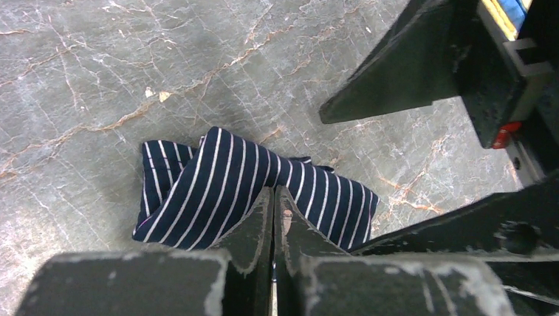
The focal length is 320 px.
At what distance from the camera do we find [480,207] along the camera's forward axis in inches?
3.62

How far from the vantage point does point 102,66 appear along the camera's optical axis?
156 millimetres

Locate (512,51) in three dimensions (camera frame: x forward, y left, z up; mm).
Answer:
(126, -93, 43)

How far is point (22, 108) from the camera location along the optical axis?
0.139m

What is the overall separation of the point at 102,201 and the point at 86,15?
9.1 cm

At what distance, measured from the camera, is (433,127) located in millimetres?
262

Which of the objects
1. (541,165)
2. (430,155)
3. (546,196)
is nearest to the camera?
(546,196)

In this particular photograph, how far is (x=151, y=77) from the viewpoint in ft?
0.543

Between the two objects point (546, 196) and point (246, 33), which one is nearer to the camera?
point (546, 196)

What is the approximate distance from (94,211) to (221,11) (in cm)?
13.0

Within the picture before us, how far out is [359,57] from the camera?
234mm

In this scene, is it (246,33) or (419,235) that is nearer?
(419,235)

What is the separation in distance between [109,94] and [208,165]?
0.210ft

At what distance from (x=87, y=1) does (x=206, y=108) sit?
0.077m

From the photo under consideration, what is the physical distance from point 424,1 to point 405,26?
0.012 m

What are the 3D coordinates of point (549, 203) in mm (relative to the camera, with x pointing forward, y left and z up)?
(76, -65, -11)

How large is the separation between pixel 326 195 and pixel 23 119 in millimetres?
142

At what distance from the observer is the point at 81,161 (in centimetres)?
14.7

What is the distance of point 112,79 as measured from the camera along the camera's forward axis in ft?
0.515

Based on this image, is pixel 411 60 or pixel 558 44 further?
pixel 411 60

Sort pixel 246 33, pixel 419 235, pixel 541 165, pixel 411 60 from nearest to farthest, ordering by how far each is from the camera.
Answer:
pixel 419 235
pixel 541 165
pixel 411 60
pixel 246 33

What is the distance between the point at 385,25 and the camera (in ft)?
0.822

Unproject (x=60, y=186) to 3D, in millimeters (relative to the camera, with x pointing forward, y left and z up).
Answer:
(142, 98, -13)
